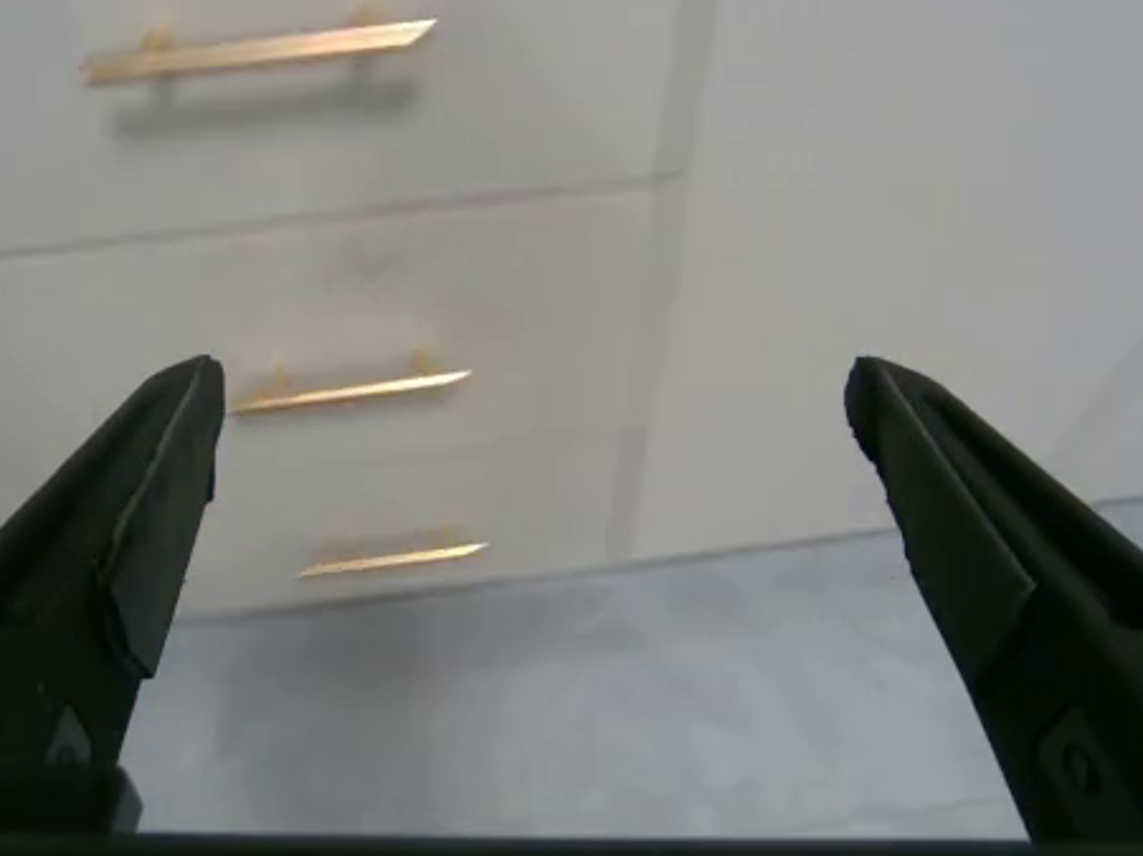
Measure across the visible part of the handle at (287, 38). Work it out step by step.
Physical size ≈ 15.4 cm
Edges: (86, 62), (434, 22)
Size in pixels = √((434 − 86)² + (62 − 22)²) = 350 px
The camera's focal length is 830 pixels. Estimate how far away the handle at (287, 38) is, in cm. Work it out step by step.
Depth = focal length × physical size ÷ size in pixels = 830 × 15.4 ÷ 350 = 36.5 cm
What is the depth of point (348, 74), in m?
0.381
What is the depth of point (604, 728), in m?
0.800
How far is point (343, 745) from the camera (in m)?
0.811
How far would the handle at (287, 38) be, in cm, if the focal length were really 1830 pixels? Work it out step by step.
Depth = focal length × physical size ÷ size in pixels = 1830 × 15.4 ÷ 350 = 80.5 cm
